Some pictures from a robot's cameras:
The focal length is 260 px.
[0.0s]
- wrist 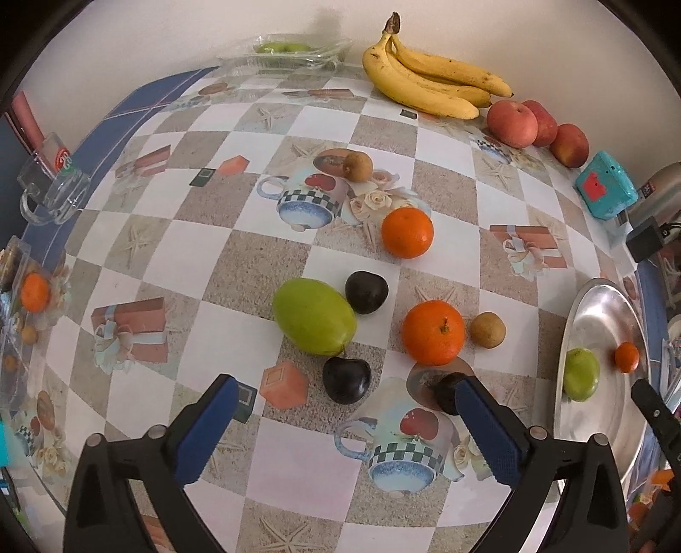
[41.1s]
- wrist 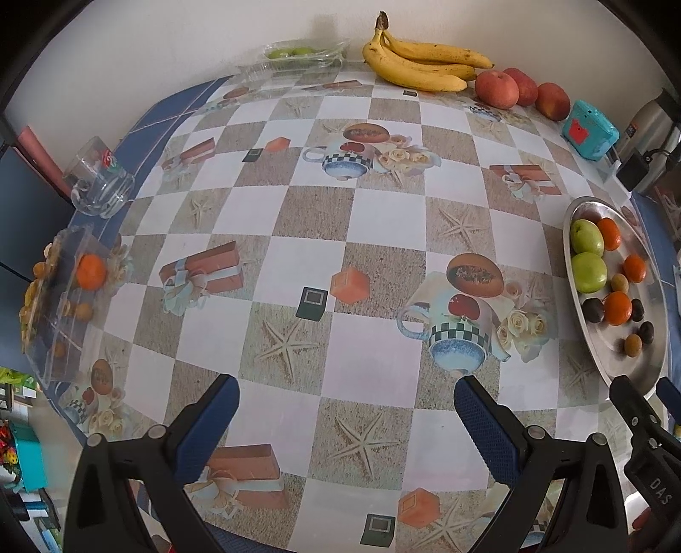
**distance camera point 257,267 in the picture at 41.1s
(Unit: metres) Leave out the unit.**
0.210

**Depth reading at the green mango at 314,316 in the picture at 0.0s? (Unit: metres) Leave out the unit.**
0.135

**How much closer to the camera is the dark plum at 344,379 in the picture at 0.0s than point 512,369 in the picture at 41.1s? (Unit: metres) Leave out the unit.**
0.030

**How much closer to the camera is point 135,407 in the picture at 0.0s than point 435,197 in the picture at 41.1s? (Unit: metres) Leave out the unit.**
0.087

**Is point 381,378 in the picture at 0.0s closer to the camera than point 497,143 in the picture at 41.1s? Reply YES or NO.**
YES

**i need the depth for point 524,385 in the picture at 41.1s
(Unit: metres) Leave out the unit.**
0.163

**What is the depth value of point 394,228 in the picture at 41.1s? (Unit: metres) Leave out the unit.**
0.214

